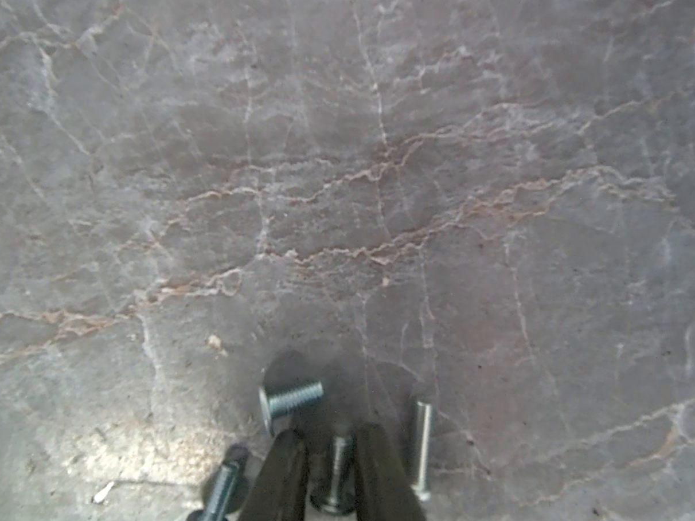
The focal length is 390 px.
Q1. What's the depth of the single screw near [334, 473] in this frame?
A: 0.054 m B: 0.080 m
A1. B

